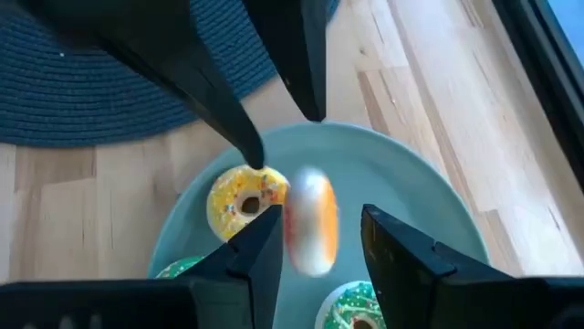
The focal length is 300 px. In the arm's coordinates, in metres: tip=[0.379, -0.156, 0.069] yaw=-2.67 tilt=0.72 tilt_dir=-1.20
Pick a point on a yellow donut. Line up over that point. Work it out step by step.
Yellow donut: pixel (248, 188)
Spot straight below the gripper: (318, 223)
Gap right in the picture ≈ -0.034 m
Gap up in the picture ≈ 0.026 m
Picture right, in the arm's axes = (cos(yaw), sin(yaw)) = (cos(-2.67), sin(-2.67)) = (-0.891, -0.454)
Picture up, in the arm's axes = (-sin(yaw), cos(yaw)) = (0.454, -0.891)
Move = gap right * picture right + gap up * picture up = -0.034 * (-0.891, -0.454) + 0.026 * (0.454, -0.891) = (0.042, -0.008) m
New position = tip + move = (0.379, -0.156) + (0.042, -0.008) = (0.421, -0.164) m
Length of the move = sqrt(0.042^2 + (-0.008)^2) = 0.043 m
Lined up to begin with (within 0.02 m)? 0.043 >= 0.02, so no
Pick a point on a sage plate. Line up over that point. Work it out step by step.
Sage plate: pixel (378, 173)
Spot straight below the gripper: (318, 223)
Gap right in the picture ≈ 0.049 m
Gap up in the picture ≈ 0.043 m
Picture right, in the arm's axes = (cos(yaw), sin(yaw)) = (cos(-2.67), sin(-2.67)) = (-0.891, -0.454)
Picture up, in the arm's axes = (-sin(yaw), cos(yaw)) = (0.454, -0.891)
Move = gap right * picture right + gap up * picture up = 0.049 * (-0.891, -0.454) + 0.043 * (0.454, -0.891) = (-0.024, -0.061) m
New position = tip + move = (0.379, -0.156) + (-0.024, -0.061) = (0.355, -0.217) m
Length of the move = sqrt((-0.024)^2 + (-0.061)^2) = 0.066 m
Lined up to begin with (within 0.02 m)? 0.066 >= 0.02, so no
